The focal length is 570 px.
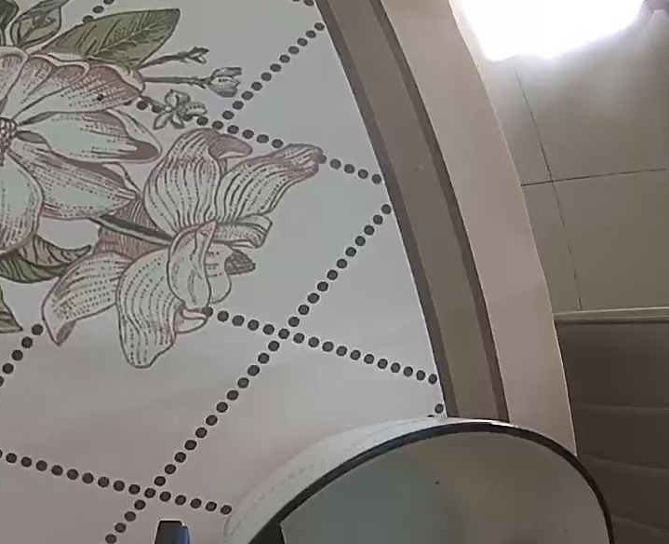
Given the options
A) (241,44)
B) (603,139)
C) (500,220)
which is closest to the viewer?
(241,44)

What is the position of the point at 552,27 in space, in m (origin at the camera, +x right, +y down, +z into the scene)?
(0.531, -0.588, 1.197)

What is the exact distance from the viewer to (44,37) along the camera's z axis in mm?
156

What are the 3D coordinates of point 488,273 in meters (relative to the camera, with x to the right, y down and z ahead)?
(0.055, -0.001, 0.198)

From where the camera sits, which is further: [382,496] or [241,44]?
[241,44]

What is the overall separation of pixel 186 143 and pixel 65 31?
0.187 feet

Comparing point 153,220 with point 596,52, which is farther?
point 596,52

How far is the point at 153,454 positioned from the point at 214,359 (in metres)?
0.034

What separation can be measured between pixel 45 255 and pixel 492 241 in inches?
5.84

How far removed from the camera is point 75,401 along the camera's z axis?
0.149m

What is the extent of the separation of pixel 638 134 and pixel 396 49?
1323mm

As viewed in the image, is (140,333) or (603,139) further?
(603,139)

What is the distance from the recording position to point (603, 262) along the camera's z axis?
1.154m

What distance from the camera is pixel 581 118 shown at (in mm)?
1184

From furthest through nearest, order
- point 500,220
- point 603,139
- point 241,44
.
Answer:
point 603,139 > point 500,220 > point 241,44

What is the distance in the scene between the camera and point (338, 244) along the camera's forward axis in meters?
0.180

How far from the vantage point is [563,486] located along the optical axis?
0.124 meters

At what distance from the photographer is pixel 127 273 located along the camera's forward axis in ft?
0.520

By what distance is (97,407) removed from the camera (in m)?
0.151

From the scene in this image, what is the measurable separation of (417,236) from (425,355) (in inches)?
1.55

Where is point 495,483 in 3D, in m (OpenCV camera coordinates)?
(0.046, 0.056, 0.146)

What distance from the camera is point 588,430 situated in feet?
1.376

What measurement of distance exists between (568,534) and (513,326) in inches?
3.31
